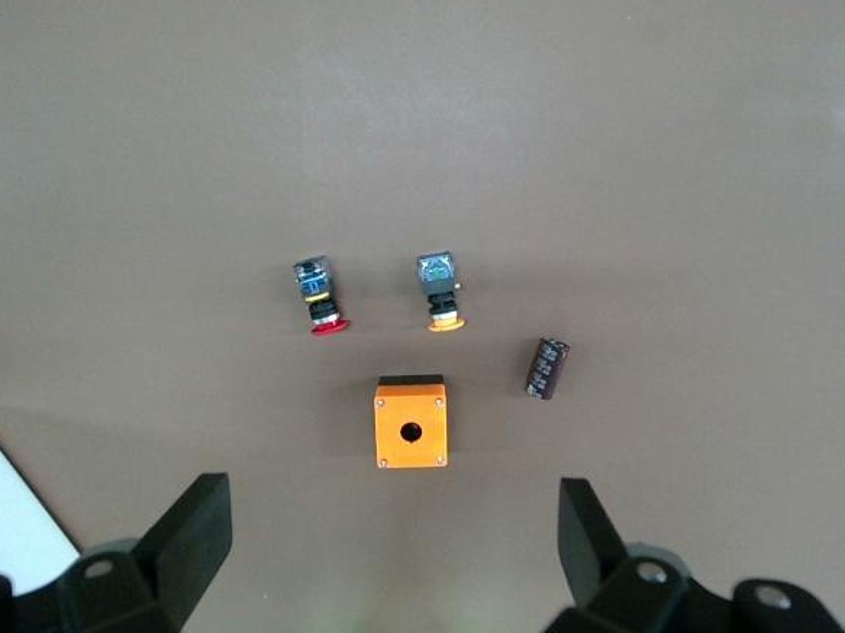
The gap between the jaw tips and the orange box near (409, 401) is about 401 millimeters.
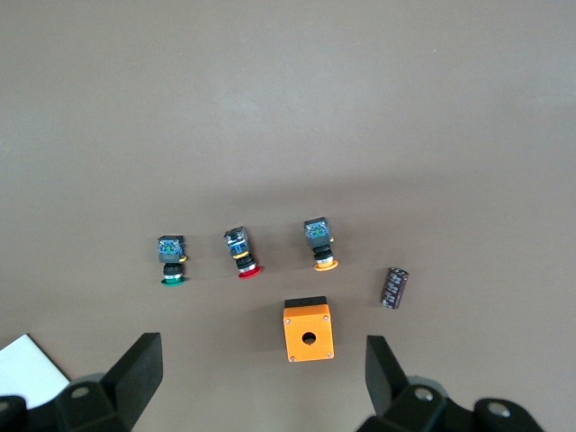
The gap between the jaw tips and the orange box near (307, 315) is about 381 millimeters.
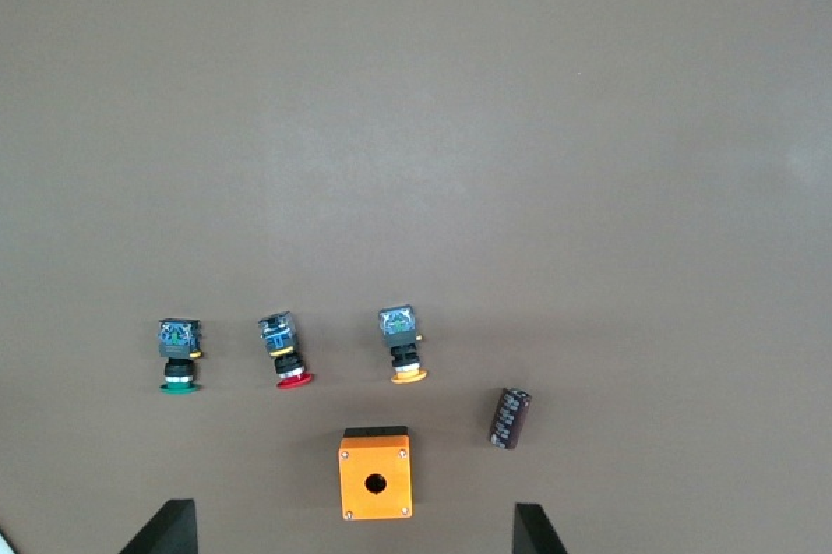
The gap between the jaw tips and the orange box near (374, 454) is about 391 millimeters.
